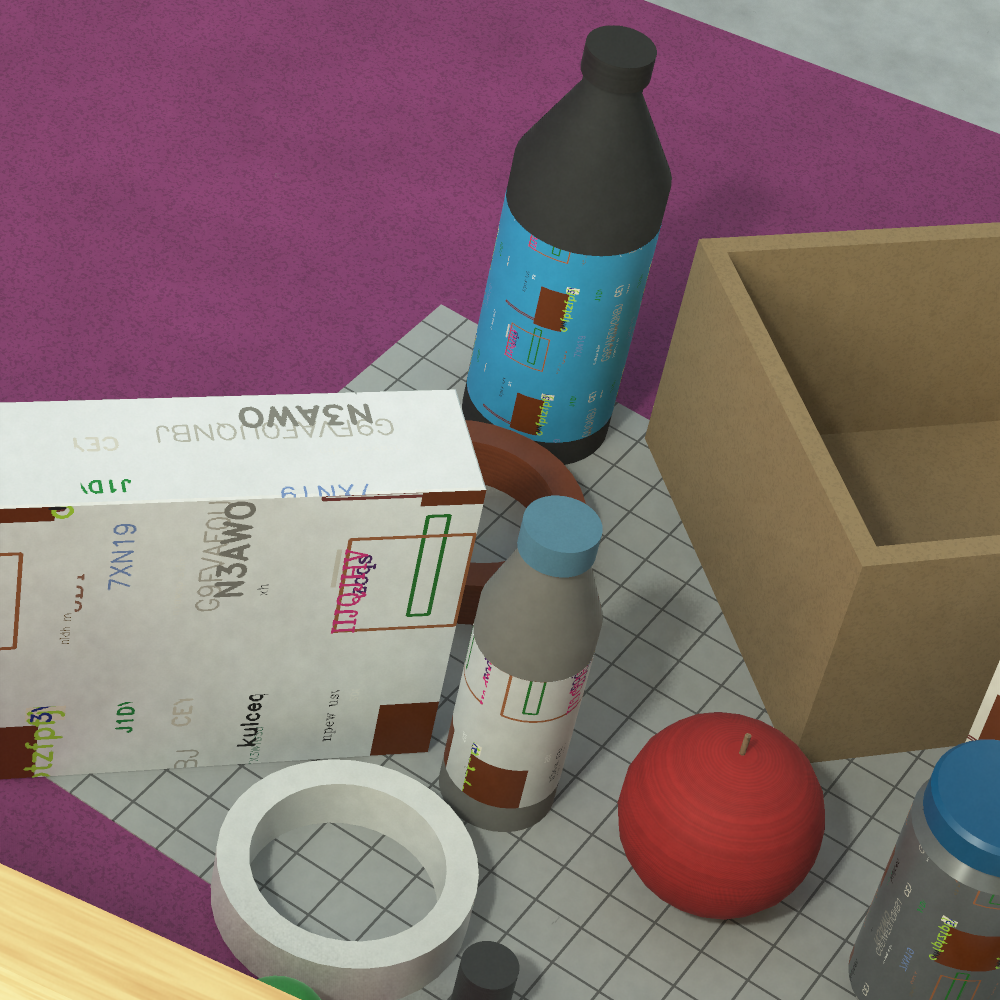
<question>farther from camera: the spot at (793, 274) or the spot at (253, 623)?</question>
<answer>The spot at (793, 274) is deeper.</answer>
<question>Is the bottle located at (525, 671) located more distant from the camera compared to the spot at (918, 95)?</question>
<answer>Nope.</answer>
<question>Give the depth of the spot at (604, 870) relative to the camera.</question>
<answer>Roughly 113.6 centimeters from the viewpoint.</answer>
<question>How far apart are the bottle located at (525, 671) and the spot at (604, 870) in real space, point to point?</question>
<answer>approx 10.7 centimeters</answer>
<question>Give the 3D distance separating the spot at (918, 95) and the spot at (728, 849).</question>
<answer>199.3 centimeters or so.</answer>
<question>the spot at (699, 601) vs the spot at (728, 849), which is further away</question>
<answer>It's the spot at (699, 601).</answer>
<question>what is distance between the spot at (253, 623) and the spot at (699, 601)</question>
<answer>About 24.8 centimeters, straight-line.</answer>
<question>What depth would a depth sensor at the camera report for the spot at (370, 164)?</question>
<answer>Looks like 144.1 centimeters.</answer>
